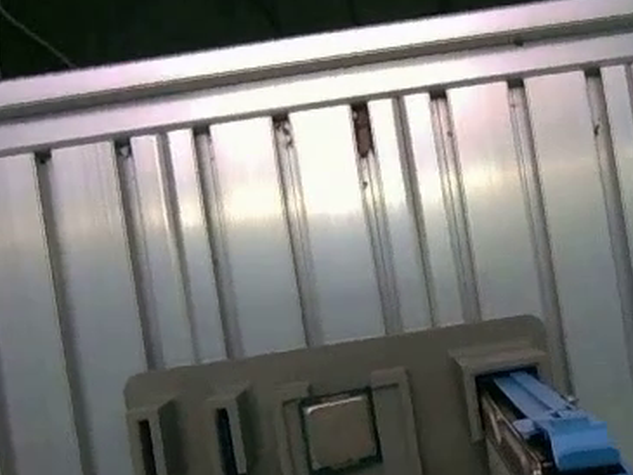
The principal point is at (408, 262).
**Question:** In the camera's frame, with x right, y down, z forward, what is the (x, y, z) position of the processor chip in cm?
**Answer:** (-3.2, 8.1, 32.5)

